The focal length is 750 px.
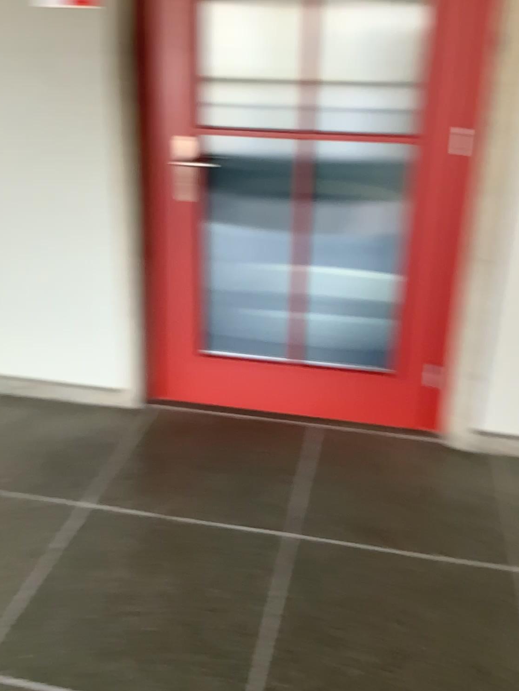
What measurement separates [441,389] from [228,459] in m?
0.85

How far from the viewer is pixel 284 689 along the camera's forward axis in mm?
1808

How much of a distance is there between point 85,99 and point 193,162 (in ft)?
1.45

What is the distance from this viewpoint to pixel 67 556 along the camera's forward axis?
7.24 feet

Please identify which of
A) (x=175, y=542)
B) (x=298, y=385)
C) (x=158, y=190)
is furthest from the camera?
(x=298, y=385)

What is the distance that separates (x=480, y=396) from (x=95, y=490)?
4.60 ft

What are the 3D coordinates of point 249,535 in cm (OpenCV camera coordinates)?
(-3, 58, 232)

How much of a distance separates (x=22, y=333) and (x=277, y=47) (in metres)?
1.52

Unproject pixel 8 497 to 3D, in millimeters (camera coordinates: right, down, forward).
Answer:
(-815, 493, 2458)

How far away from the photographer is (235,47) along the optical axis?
2527 millimetres

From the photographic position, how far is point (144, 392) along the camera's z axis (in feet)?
10.1

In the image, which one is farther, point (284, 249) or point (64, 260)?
point (284, 249)

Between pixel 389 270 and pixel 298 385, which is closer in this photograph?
pixel 298 385

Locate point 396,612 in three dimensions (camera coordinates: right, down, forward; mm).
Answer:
(366, 715, 2055)

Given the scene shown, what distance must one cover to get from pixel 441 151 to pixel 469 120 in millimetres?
133

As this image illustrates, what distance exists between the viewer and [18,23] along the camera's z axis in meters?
2.58

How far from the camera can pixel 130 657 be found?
1871 millimetres

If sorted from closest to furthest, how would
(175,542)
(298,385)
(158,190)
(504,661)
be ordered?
(504,661), (175,542), (158,190), (298,385)

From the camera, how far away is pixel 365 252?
373 centimetres

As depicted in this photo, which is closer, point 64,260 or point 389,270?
point 64,260

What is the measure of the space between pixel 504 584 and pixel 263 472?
86 cm

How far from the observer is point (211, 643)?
1.92 metres

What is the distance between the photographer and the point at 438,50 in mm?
2382
